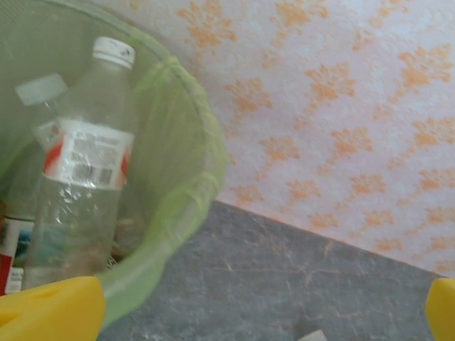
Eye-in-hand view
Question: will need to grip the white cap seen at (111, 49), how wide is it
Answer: roughly 1.7 centimeters

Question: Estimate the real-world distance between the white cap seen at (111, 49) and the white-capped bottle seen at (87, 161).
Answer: roughly 9.4 centimeters

